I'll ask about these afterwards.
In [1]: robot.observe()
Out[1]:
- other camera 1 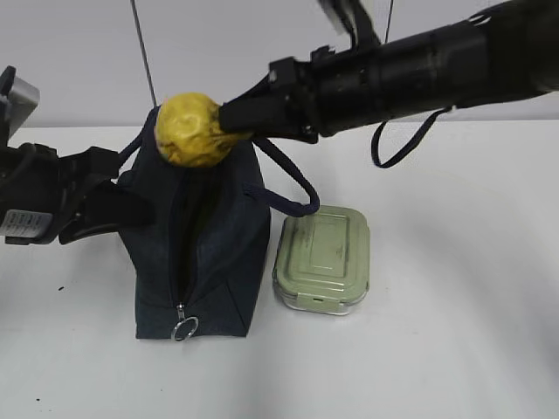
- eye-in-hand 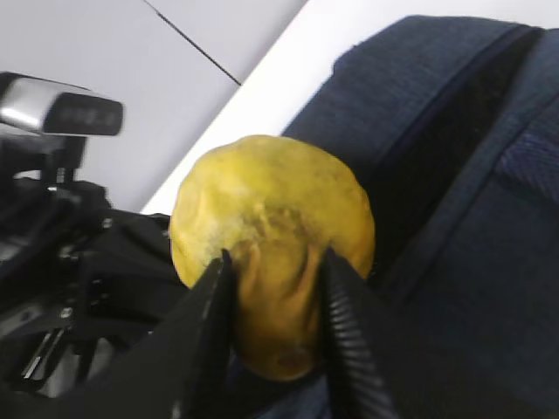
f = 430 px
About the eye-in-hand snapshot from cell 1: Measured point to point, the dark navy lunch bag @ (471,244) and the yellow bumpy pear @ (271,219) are 6.7 centimeters apart.
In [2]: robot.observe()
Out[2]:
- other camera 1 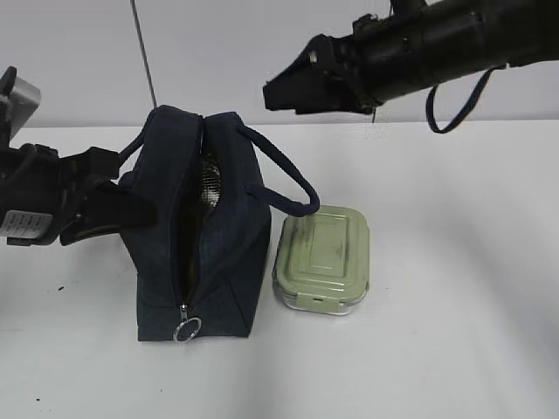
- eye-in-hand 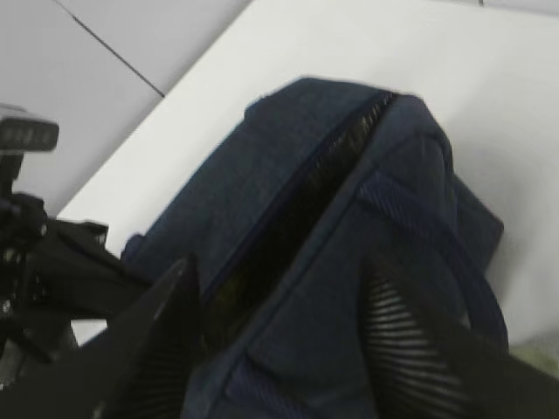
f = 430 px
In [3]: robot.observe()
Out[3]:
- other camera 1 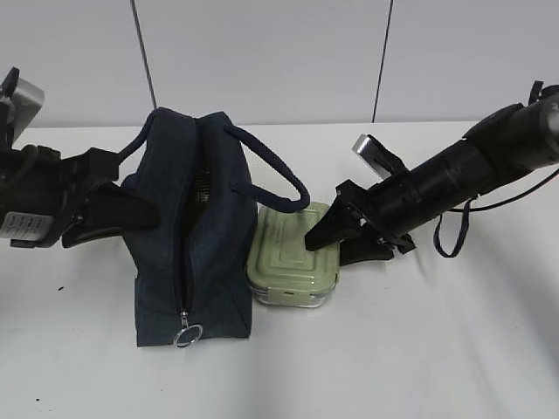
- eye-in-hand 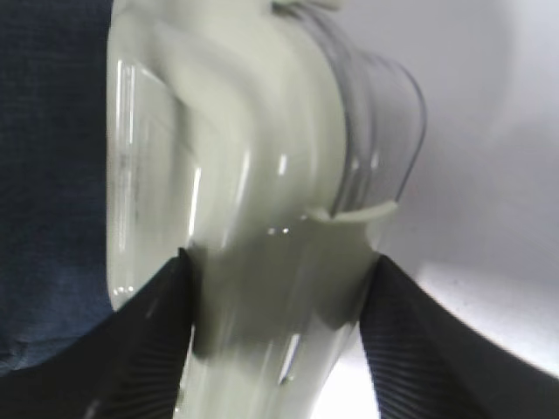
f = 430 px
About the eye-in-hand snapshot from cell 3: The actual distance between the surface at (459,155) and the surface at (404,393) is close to 6.3 centimeters.
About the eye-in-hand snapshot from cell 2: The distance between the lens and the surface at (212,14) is 75.2 centimeters.
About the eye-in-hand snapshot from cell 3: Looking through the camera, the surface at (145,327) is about 8.1 centimeters away.
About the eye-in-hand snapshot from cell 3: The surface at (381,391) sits 10.2 centimeters from the camera.
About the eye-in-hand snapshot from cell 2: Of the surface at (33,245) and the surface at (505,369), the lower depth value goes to the surface at (505,369).
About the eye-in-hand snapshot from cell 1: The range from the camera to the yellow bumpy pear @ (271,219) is 11.7 centimeters.
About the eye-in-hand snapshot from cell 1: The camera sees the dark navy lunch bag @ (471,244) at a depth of 13.7 centimeters.
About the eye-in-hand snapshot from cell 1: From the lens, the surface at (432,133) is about 15.7 centimeters away.
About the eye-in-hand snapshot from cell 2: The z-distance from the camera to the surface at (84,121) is 71.6 centimeters.
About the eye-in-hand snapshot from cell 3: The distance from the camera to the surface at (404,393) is 8.7 centimeters.
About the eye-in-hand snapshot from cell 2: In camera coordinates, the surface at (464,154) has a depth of 38.7 centimeters.
